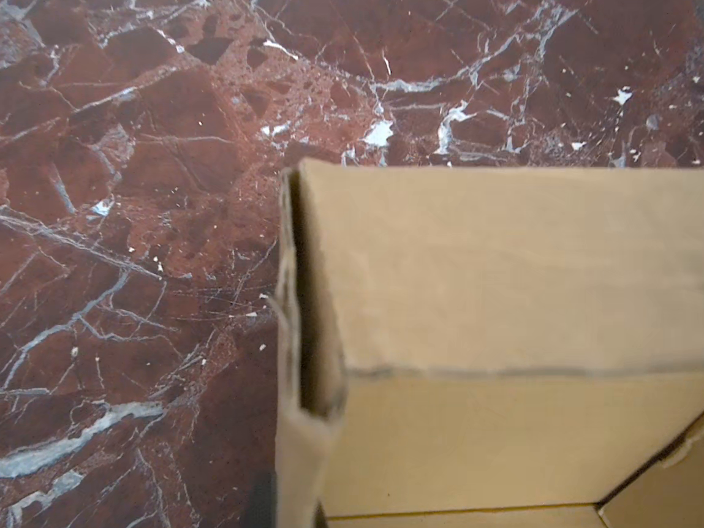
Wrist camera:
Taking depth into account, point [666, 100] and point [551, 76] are seven centimetres apart.
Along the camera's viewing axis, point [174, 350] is twenty centimetres out.
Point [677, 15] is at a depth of thirty-two centimetres.
